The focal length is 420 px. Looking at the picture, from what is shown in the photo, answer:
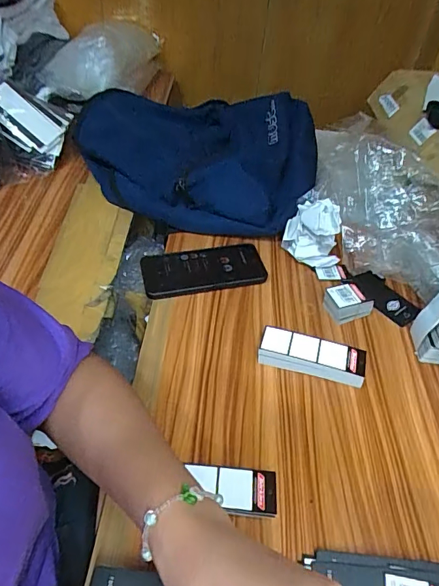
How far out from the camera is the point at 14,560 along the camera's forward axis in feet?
0.844

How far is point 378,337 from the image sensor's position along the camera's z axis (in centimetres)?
54.5

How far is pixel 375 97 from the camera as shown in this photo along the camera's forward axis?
0.858 m

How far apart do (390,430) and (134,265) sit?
0.404m

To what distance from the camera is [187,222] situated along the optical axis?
0.666 m

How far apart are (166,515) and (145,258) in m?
0.420

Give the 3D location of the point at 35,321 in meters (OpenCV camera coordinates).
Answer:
(-0.144, 0.022, 0.327)

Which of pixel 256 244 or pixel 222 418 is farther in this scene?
pixel 256 244

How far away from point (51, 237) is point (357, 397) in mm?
500

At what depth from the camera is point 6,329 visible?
295 millimetres

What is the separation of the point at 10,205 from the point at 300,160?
511 mm

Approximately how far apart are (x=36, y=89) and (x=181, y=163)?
374 mm

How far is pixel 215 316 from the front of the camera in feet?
1.822

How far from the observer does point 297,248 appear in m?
0.625

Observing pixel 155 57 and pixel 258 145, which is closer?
pixel 258 145

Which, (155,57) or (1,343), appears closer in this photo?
(1,343)

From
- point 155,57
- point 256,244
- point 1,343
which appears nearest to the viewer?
point 1,343

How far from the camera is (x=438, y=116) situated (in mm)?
636

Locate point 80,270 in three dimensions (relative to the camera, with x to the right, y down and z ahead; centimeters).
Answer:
(-19.8, -3.2, 59.6)

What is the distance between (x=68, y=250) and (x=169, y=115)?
0.376 meters

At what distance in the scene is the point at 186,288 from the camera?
56.6 cm

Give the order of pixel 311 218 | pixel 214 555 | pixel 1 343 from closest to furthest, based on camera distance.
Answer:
pixel 214 555
pixel 1 343
pixel 311 218

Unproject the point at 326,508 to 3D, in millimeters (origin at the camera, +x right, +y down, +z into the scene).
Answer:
(100, 201, 392)
